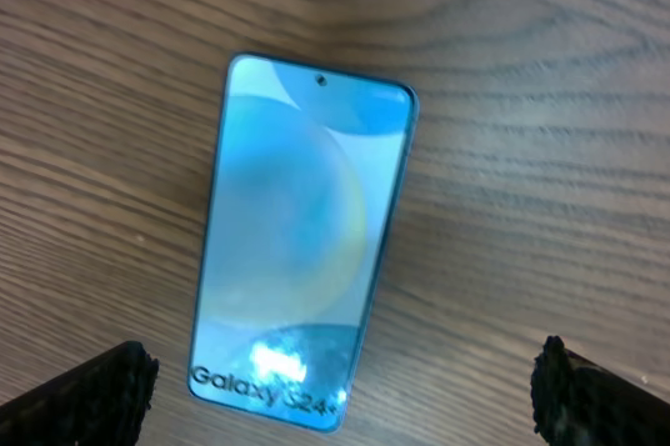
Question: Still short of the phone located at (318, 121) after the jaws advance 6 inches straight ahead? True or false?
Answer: False.

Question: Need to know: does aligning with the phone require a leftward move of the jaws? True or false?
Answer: True.

